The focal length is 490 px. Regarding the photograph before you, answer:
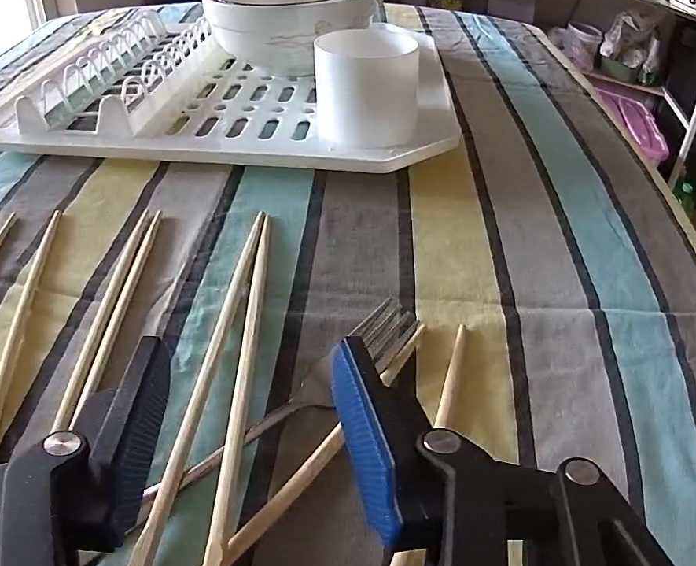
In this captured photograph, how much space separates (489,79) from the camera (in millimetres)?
423

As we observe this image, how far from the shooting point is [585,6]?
4.392 feet

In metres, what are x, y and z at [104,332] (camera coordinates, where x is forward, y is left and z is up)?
(0.198, 0.108, -0.024)

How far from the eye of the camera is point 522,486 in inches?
3.02

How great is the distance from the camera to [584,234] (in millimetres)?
274

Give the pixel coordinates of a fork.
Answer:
[320,385]

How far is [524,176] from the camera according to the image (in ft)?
1.017

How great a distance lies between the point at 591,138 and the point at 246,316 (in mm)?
320

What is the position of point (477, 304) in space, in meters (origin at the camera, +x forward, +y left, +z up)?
(0.231, -0.064, -0.011)

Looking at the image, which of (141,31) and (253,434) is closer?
(253,434)

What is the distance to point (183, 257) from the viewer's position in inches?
9.31

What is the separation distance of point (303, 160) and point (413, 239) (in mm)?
79

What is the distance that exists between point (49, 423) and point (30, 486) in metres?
0.129

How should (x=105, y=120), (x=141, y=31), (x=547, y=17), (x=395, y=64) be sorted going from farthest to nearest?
(x=547, y=17) → (x=141, y=31) → (x=105, y=120) → (x=395, y=64)

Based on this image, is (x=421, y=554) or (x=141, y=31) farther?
(x=141, y=31)

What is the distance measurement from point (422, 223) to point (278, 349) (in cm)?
11.4

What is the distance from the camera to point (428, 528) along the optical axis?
0.229ft

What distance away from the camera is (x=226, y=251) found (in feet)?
0.795
